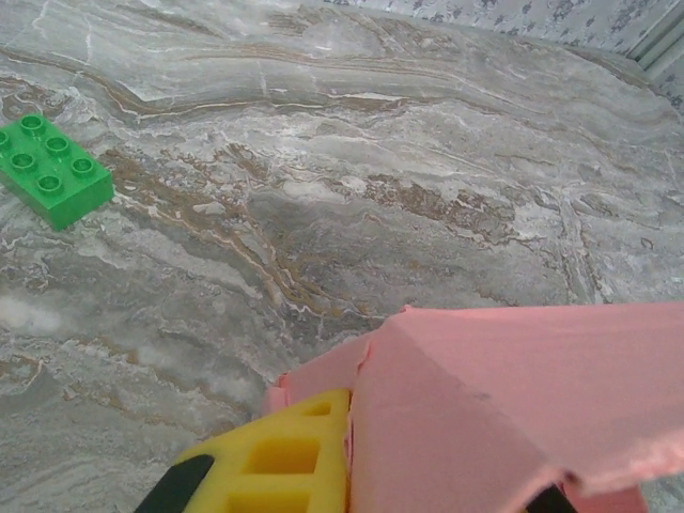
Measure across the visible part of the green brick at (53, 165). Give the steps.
True span ≈ 3.4 cm
Edge pixels: (24, 199), (73, 143)
Span in pixels = sqrt((73 - 24)^2 + (199 - 143)^2) = 74 px
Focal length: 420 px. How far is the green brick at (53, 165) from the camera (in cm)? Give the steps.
Distance from the camera = focal length * true span / span in pixels = 420 * 3.4 / 74 = 19.3 cm
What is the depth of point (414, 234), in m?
0.270
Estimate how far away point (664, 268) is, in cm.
34.7
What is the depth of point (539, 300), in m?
0.280
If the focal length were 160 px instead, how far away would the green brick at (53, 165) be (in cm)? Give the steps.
Distance from the camera = focal length * true span / span in pixels = 160 * 3.4 / 74 = 7.4 cm
